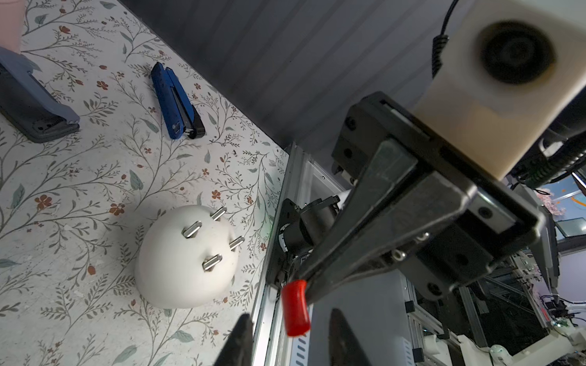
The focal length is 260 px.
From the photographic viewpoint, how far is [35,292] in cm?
26.7

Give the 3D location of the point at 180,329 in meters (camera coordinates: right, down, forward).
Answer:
(-0.148, 0.180, 0.348)

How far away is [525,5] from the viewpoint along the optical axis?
7.3cm

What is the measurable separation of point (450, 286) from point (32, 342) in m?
0.364

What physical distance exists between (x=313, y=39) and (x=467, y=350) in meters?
0.981

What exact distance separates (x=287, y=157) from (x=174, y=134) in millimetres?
316

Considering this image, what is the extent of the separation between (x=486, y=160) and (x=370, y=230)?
6.4cm

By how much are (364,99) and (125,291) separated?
1.142 ft

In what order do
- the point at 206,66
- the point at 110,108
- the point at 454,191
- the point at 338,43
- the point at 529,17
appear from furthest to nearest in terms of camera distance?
the point at 206,66, the point at 338,43, the point at 110,108, the point at 454,191, the point at 529,17

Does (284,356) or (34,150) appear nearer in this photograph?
(34,150)

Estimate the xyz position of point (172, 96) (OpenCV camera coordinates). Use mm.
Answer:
(-223, -149, 475)

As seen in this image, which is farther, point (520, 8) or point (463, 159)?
point (463, 159)

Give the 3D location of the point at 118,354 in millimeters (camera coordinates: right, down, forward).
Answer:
(-194, 178, 291)

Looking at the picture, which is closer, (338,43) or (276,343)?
(276,343)

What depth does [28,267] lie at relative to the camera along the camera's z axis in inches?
10.66

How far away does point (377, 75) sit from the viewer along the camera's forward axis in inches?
24.42

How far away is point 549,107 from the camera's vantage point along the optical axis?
0.080 metres

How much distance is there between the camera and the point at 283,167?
681 mm

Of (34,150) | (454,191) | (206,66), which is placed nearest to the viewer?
(454,191)

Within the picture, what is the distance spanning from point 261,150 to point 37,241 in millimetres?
436

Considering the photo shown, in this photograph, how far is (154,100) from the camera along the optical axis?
0.482 metres

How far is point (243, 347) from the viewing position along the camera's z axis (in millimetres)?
79

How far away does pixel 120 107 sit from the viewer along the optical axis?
428mm
